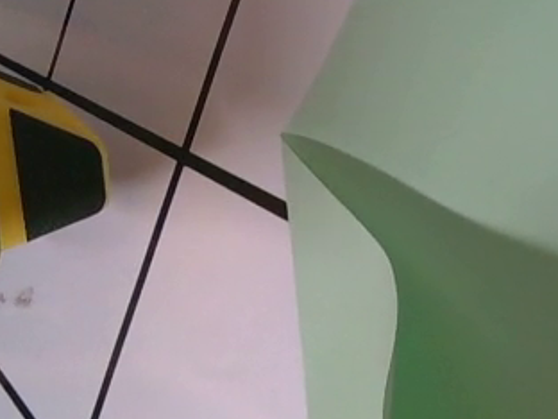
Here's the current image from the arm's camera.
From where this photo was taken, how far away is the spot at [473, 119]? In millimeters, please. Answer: 129 millimeters
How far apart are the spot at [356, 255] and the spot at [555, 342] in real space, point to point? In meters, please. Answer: 0.048 meters
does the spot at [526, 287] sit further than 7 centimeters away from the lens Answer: yes
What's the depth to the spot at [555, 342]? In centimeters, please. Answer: 10.8 centimeters
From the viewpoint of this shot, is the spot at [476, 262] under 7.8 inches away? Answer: yes
